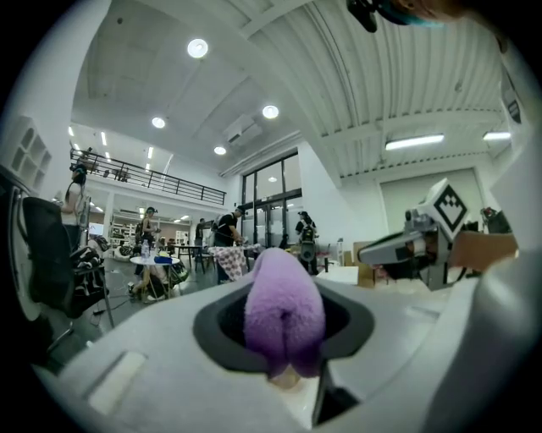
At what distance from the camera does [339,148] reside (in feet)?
7.815

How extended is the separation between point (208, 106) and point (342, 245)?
6.921m

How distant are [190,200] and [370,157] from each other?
6806mm

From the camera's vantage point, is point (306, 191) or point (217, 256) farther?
point (306, 191)

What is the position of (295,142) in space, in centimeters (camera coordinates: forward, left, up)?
(490.7, -74.8, 304.0)

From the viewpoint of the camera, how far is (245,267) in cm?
205.9

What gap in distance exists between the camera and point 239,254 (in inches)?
79.15

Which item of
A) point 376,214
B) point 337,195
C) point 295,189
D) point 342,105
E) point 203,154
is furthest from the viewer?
point 203,154

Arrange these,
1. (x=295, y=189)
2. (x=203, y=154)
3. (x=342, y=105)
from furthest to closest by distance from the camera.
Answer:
1. (x=203, y=154)
2. (x=295, y=189)
3. (x=342, y=105)

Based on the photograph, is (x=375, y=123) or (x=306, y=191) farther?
(x=306, y=191)

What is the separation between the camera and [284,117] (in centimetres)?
436.2

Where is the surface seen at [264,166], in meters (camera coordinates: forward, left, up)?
(6.140, 0.668, 2.449)

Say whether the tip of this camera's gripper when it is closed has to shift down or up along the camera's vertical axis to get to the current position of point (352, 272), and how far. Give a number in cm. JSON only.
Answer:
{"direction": "down", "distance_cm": 62.5}

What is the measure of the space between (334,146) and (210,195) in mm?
6188

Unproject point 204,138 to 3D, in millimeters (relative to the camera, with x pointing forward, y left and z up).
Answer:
(5167, 3566, 3736)

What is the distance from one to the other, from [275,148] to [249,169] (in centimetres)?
177.6

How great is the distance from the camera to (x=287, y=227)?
4945mm

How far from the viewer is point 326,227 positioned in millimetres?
3885

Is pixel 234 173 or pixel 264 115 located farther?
pixel 234 173

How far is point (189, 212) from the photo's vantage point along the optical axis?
5.705 metres

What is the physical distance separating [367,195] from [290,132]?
12.782ft

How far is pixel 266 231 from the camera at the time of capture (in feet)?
17.832

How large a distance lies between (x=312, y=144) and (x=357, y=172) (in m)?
2.330

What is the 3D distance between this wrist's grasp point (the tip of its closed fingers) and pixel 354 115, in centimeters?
245.8

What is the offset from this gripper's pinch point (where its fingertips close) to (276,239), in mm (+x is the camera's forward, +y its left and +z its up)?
(5011, 69, -955)

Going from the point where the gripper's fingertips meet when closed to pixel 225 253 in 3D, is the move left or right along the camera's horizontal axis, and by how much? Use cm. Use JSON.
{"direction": "left", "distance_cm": 86.8}

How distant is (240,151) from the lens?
246.29 inches
